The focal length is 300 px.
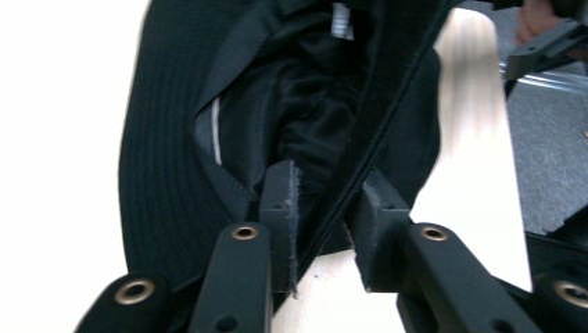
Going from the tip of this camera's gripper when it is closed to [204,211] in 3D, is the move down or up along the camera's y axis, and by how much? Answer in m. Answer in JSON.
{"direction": "down", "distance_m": 0.024}

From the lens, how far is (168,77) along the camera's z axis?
0.246m

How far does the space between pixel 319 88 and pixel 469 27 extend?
20.4 centimetres

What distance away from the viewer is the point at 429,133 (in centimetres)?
24.6

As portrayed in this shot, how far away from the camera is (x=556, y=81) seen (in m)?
1.168

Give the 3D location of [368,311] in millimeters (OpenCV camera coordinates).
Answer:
(47, 92, 190)

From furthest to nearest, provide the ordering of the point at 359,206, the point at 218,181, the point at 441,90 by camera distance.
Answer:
the point at 441,90, the point at 218,181, the point at 359,206

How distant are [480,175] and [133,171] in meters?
0.268

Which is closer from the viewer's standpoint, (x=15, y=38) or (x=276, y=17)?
(x=276, y=17)

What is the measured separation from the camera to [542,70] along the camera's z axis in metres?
0.194

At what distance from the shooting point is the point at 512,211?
0.225 m

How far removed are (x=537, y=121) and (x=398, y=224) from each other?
4.372 ft

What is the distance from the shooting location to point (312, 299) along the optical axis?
193mm

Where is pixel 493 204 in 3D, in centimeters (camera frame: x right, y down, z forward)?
(15.1, 2.9, 22.7)

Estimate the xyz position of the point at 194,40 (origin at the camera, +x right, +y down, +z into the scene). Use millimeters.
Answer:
(-84, -107, 254)

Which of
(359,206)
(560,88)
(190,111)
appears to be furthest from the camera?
(560,88)

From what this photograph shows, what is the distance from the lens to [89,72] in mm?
280

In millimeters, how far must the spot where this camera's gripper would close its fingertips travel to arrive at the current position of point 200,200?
129

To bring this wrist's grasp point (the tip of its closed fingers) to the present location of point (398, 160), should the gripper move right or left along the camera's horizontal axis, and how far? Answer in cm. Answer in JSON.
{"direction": "right", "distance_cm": 7.1}

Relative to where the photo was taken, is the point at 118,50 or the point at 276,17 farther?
the point at 118,50

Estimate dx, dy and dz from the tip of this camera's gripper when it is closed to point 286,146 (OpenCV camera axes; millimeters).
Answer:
(-15, -23, 116)

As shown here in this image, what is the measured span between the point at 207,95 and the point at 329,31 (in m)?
0.115

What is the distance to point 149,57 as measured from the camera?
25.4cm

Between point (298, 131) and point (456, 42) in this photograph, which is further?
point (456, 42)

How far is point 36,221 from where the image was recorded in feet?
0.695

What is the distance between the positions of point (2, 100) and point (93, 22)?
115mm

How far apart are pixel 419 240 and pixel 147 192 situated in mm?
200
